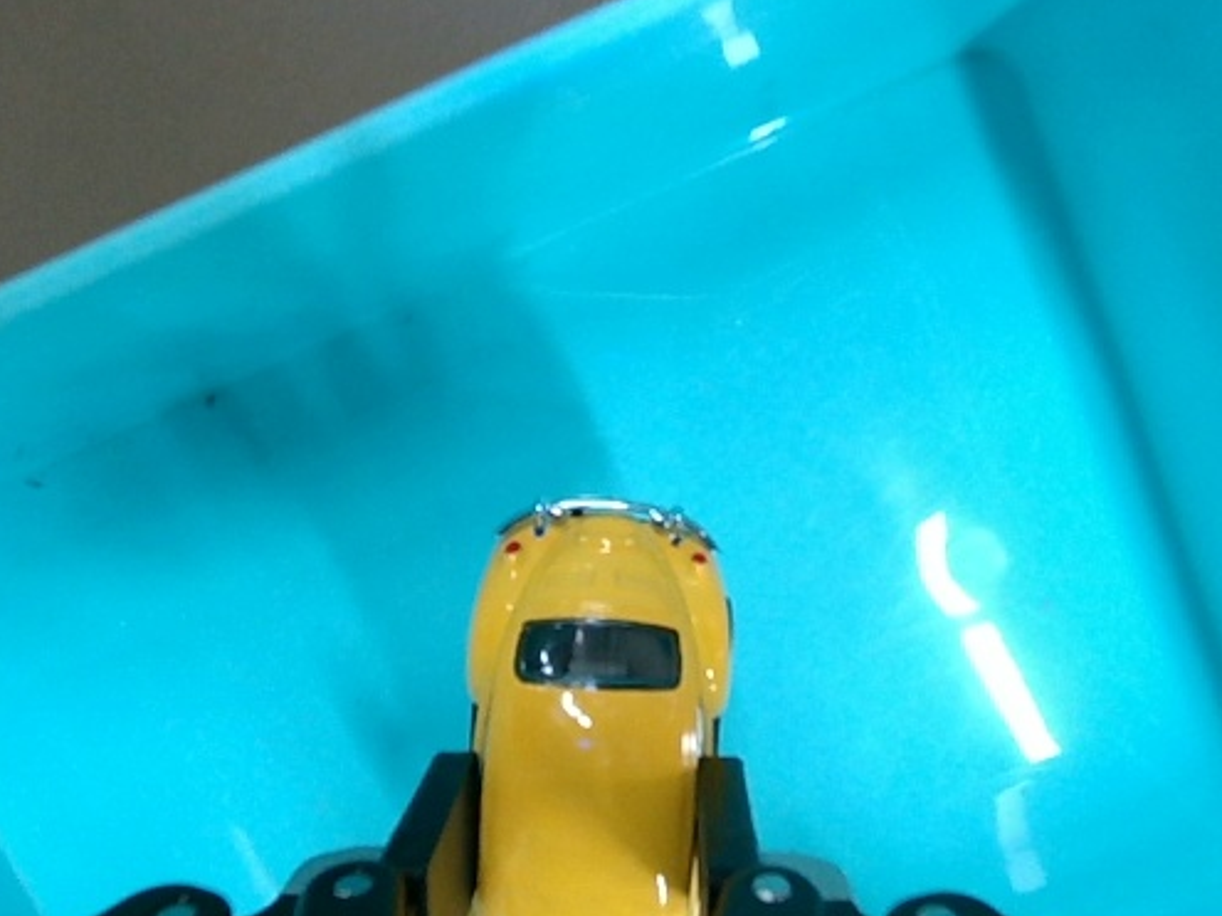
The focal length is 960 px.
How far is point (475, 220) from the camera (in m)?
0.181
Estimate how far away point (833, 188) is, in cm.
22.0
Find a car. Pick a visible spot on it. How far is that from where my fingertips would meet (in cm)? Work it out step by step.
Where the fingertips would meet: at (592, 813), depth ≈ 16.4 cm
Car: at (603, 611), depth ≈ 15.9 cm
Ahead = object depth - fingertip depth = 15.9 - 16.4 = -0.5 cm
Right of the fingertips ≈ 0.2 cm
Down from the fingertips ≈ -3.6 cm
Distance = √(ahead² + right² + down²) = √((-0.5)² + 0.2² + (-3.6)²) = 3.6 cm
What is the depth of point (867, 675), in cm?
23.6
